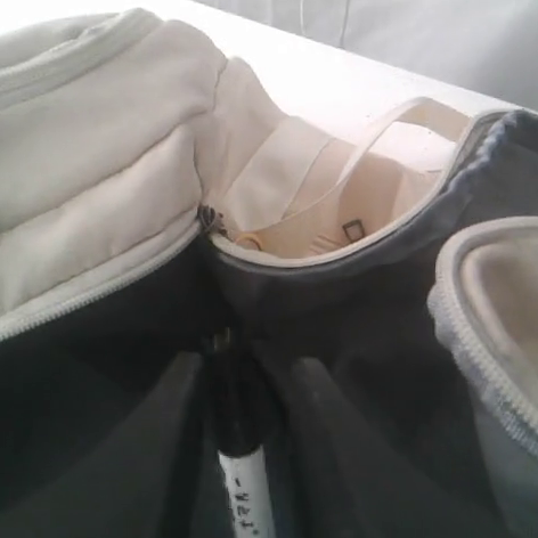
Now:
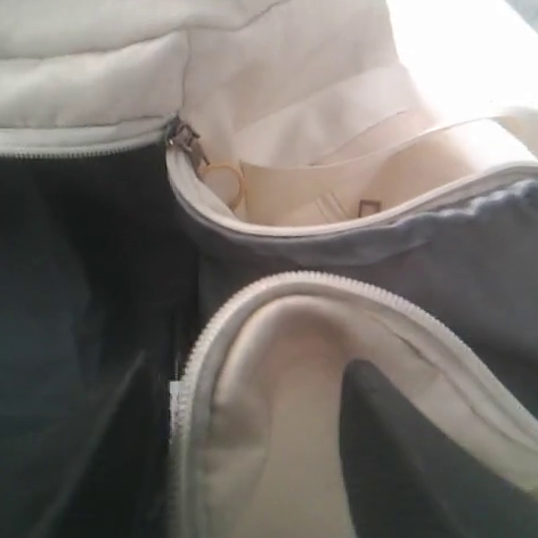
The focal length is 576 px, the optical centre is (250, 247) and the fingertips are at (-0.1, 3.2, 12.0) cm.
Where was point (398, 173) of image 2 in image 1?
[356, 194]
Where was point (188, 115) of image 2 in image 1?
[206, 201]
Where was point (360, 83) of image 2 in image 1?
[278, 140]
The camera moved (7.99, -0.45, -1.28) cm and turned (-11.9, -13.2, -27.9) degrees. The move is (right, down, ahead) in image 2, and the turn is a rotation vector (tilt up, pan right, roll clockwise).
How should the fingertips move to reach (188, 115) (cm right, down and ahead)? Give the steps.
Match in image 1: (206, 201)
Lens distortion: small
Without the rotation = (206, 201) rotated by (11.9, 13.2, 27.9) degrees = (394, 96)
Parallax in x = 394 - 188 = 206 px
Pixels from centre = 394 - 250 = 144 px
Depth = (focal length · move right - pixels from centre · move ahead) / parallax = (576 · 7.99 - 144 · (-1.28)) / 206 = (4602.24 - (-184.32)) / 206 = 4786.56 / 206 = 23.2 cm
Right of the camera = (x - centre x) · depth / focal length = (188 - 250) · 23.2 / 576 = -2.5 cm
Down from the camera = (y - centre y) · depth / focal length = (115 - 247) · 23.2 / 576 = -5.3 cm
From the fingertips = (right, down, depth) - fingertips = (-2.5, -5.3, 23.2) - (-0.1, 3.2, 12.0) = (-2.4, -8.5, 11.2) cm
Would the fingertips close on that exact spot? no
